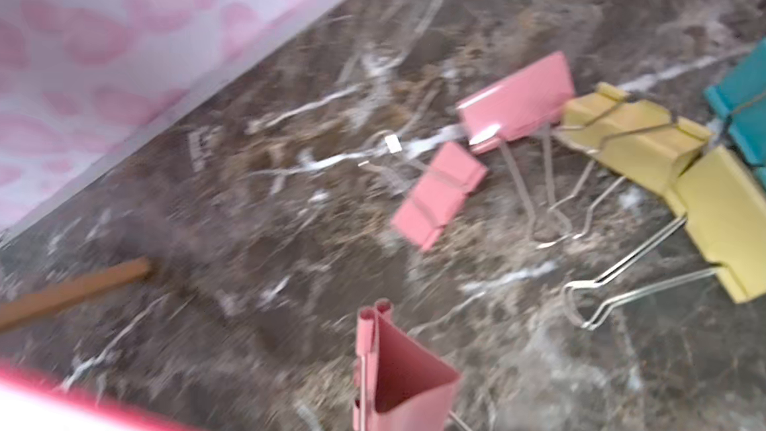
farther one between the pink metal binder clip at x=449, y=180 and the yellow clip at x=639, y=138:
pink metal binder clip
the yellow clip at x=639, y=138 aperture needed (millimetres):
32
breadth of the pink metal binder clip at x=449, y=180 (millimetres):
26
dist the yellow clip at x=639, y=138 to the pink metal binder clip at x=449, y=180 (millimetres):
84
